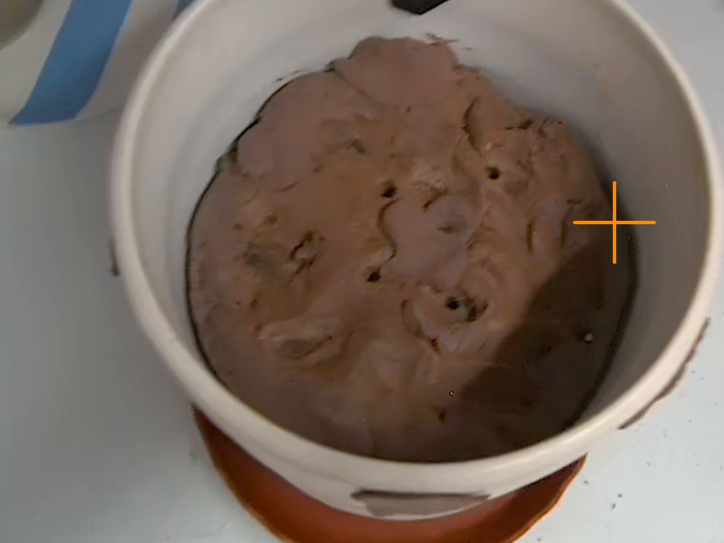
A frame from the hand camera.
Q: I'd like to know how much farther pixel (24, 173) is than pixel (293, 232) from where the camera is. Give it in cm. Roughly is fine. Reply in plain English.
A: 14 centimeters, approximately.
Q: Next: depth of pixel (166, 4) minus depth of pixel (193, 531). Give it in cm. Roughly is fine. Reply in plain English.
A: 11 centimeters, approximately.
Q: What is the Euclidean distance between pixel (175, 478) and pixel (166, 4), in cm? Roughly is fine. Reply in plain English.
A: ~28 centimeters
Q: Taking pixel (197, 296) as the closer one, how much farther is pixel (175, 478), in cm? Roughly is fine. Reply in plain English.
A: 9 centimeters more distance.
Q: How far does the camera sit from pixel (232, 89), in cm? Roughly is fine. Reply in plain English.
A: Around 29 centimeters.
